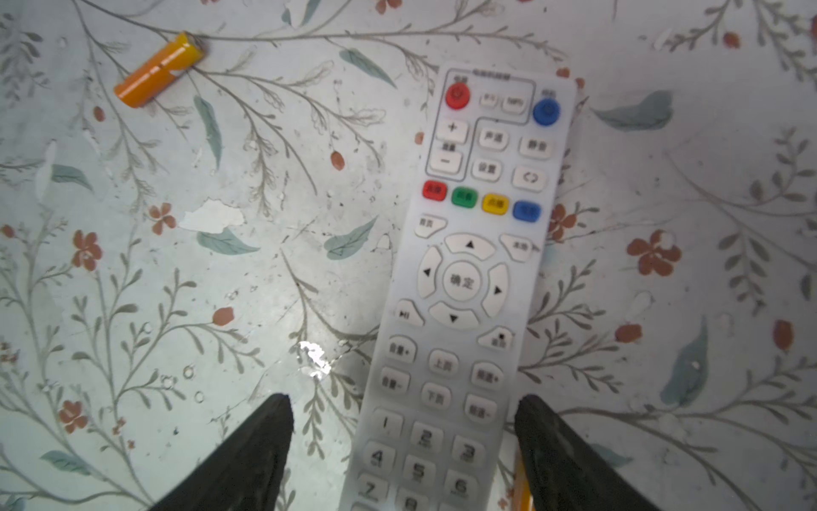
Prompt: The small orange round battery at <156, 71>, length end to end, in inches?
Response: 1.7 in

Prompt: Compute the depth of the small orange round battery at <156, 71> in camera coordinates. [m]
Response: 0.130 m

